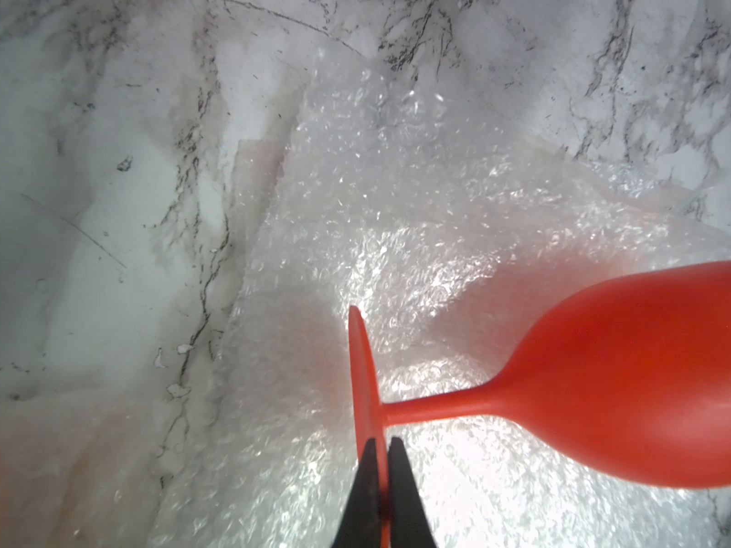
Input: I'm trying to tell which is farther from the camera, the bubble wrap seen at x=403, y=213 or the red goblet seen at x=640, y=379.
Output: bubble wrap
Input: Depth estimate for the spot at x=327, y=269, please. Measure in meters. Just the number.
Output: 0.157
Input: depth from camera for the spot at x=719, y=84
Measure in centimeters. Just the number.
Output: 22.0
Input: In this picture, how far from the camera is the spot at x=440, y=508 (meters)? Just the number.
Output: 0.153
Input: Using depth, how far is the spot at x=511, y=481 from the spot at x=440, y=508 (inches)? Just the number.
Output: 1.6
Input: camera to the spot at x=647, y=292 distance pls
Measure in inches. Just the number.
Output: 4.2
